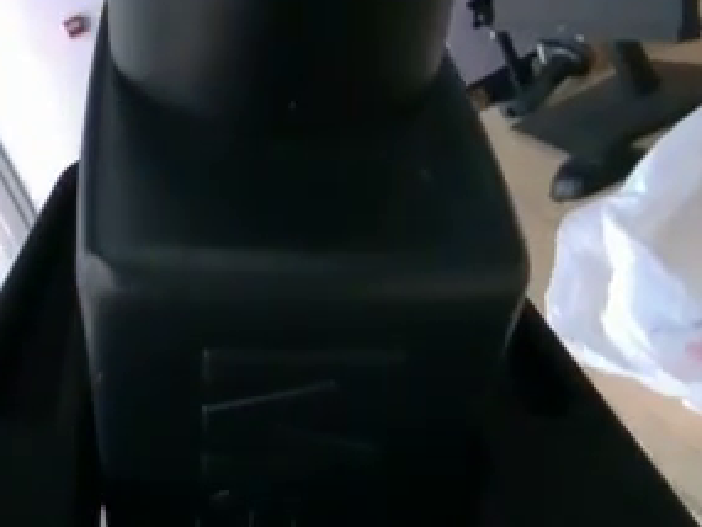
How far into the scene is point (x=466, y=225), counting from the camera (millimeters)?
70 mm.
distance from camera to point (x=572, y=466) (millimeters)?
84 mm.
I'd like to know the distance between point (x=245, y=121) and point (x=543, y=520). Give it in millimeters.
44 mm.
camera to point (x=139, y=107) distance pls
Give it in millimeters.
72 mm.
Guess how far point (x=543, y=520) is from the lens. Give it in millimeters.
77 mm.
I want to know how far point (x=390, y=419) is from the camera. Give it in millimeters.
76 mm.
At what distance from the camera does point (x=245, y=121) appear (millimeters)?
72 mm.
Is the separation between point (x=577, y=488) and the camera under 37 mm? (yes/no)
No.
